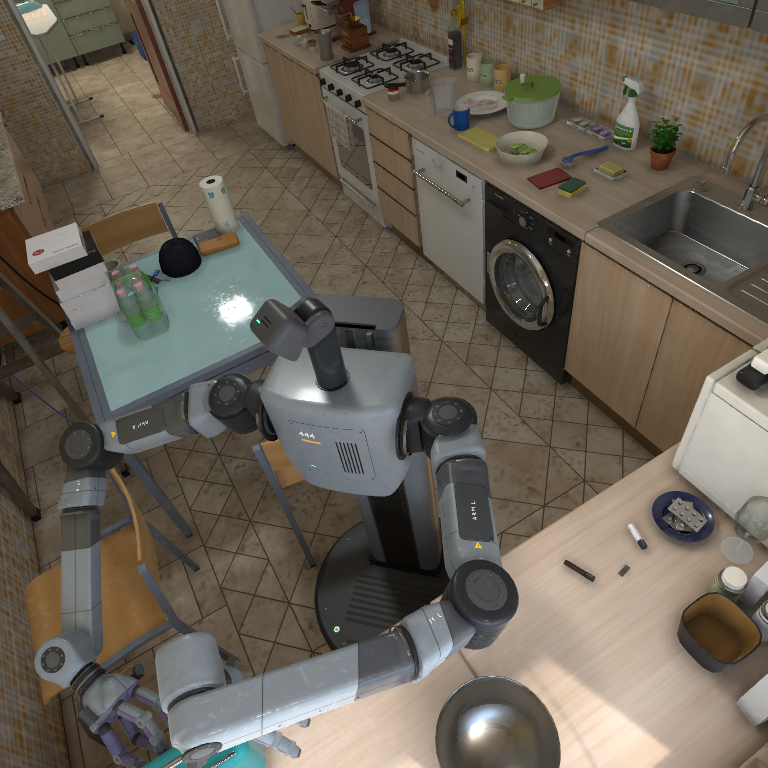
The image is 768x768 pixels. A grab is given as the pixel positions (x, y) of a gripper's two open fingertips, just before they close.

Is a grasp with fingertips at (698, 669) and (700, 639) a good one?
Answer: Yes

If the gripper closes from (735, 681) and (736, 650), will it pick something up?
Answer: No

